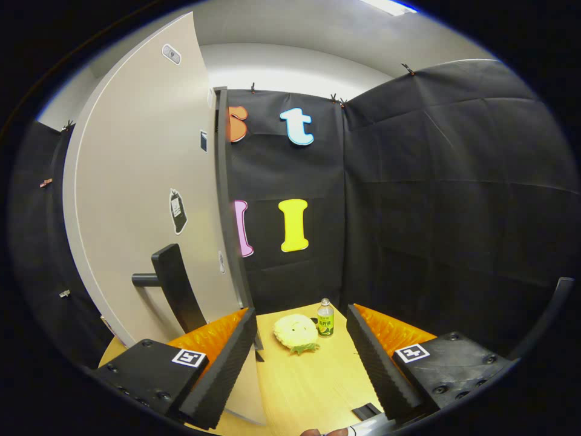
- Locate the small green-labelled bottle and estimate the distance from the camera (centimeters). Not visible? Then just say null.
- (325, 317), 59.3 centimeters
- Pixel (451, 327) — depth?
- 50.5 centimeters
